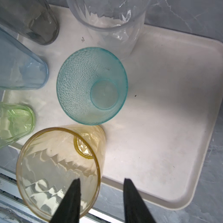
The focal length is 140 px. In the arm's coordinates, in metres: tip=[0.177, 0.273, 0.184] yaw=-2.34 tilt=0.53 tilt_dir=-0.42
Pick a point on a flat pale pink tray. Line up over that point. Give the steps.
Flat pale pink tray: at (175, 113)
Spot straight below the gripper: (117, 136)
Error right in the picture ≈ 0.098 m
Error up in the picture ≈ 0.039 m
Picture right, in the arm's axes = (cos(yaw), sin(yaw)) = (cos(-2.34), sin(-2.34)) = (-0.696, -0.718)
Picture up, in the arm's axes = (-sin(yaw), cos(yaw)) = (0.718, -0.696)
Move = error right × picture right + error up × picture up = 0.098 × (-0.696, -0.718) + 0.039 × (0.718, -0.696) = (-0.040, -0.098) m
New position = tip + move = (0.177, 0.273) + (-0.040, -0.098) = (0.137, 0.175) m
Distance to move = √((-0.040)² + (-0.098)²) = 0.106 m
Already lined up (within 0.02 m)? 0.106 ≥ 0.02, so no
